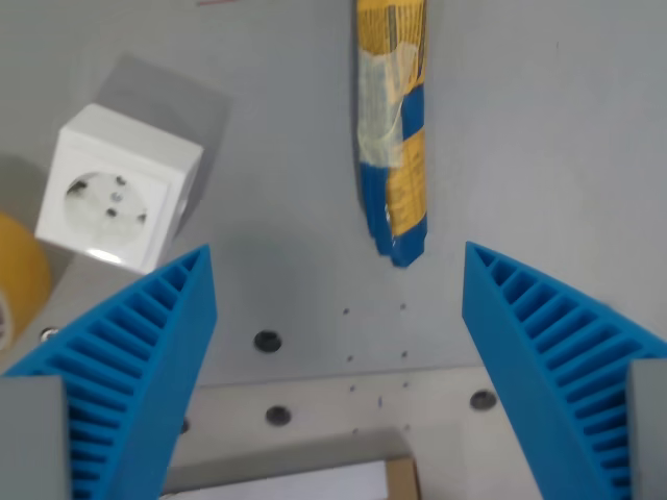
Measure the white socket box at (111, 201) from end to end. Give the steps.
Physical size ≈ 7.7 cm
Edge pixels: (93, 257), (139, 120)
Size in pixels = √((139 - 93)² + (257 - 120)²) = 145 px
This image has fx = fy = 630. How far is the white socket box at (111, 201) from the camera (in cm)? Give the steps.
Distance = focal length × physical size / size in pixels = 630 × 7.7 / 145 = 33.5 cm
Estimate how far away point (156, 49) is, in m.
0.330
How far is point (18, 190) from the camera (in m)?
0.362
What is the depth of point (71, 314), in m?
0.400
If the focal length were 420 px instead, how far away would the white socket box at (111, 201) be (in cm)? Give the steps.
Distance = focal length × physical size / size in pixels = 420 × 7.7 / 145 = 22.3 cm
